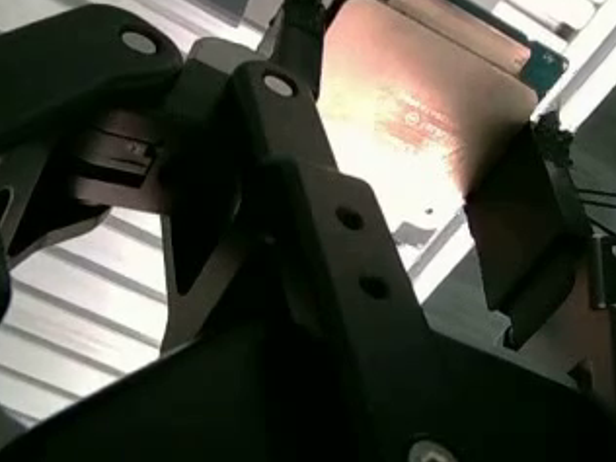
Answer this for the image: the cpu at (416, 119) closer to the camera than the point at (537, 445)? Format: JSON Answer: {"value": false}
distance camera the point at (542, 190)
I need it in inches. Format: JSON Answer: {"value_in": 5.3}
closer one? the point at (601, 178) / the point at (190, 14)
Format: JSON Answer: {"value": "point at (190, 14)"}
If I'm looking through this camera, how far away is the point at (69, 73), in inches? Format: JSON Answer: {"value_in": 3.7}
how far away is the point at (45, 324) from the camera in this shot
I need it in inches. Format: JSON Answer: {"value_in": 21.0}
